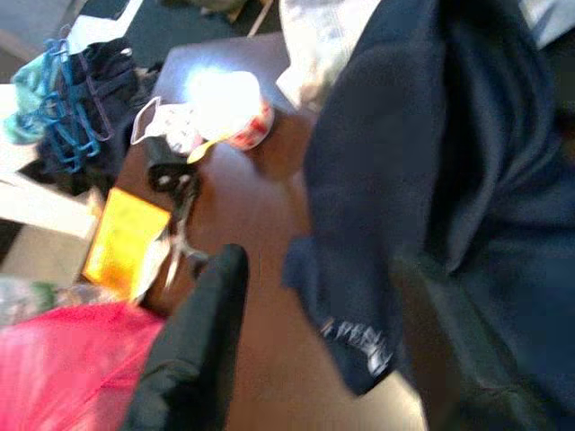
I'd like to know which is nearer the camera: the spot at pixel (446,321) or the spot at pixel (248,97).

The spot at pixel (446,321)

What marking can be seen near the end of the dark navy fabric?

White lettering or a white print

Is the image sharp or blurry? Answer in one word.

Blurry

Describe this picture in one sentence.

A blurry view of a brown table where a gripper is near a dark navy garment, with scissors, a cup, a yellow packet, some red fabric and a heap of dark cloth with blue plastic loops around it.

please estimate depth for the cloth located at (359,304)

~0.255 m

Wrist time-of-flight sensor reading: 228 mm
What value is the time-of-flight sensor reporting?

228 mm

